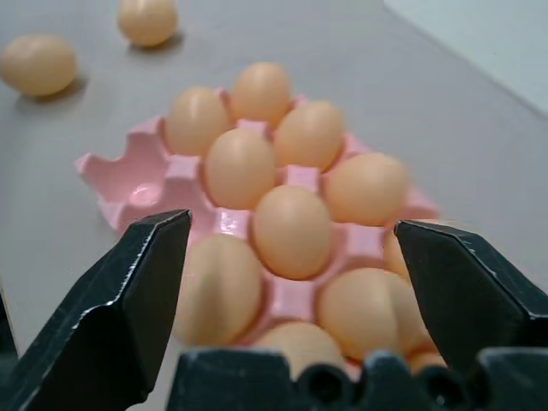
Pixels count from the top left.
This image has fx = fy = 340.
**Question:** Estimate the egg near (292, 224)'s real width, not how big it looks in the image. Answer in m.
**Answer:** Best guess: 0.038m.

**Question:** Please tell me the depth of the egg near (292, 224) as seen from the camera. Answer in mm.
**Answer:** Approximately 154mm.

